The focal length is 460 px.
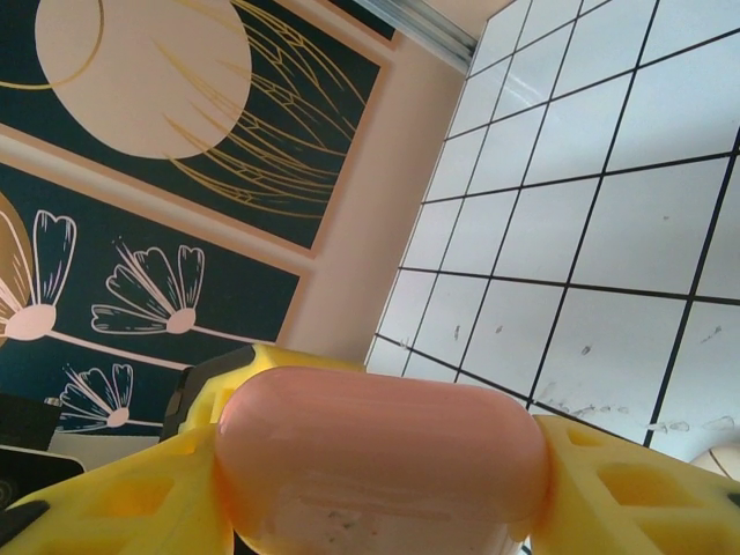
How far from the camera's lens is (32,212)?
1.793 feet

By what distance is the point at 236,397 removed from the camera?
0.08 m

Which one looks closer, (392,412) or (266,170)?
(392,412)

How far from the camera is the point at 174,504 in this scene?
64 mm

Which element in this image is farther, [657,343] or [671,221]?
[671,221]

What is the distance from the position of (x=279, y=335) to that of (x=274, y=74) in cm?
37.6

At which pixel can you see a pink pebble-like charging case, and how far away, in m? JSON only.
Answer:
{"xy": [380, 451], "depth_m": 0.072}

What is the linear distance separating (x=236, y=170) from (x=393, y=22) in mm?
339

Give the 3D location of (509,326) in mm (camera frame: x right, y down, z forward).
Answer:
(129, 41, 422)

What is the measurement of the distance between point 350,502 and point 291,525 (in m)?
0.01

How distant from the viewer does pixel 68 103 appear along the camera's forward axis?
1.816 feet

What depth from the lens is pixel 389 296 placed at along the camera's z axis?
659 mm

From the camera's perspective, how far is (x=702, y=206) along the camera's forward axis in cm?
30.2

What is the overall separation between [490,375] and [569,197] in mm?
177

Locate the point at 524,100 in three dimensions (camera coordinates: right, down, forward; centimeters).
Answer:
(18.0, -21.2, 52.7)

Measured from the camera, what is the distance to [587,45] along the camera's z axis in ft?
1.51

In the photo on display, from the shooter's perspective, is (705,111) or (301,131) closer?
(705,111)

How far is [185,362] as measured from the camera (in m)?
0.63
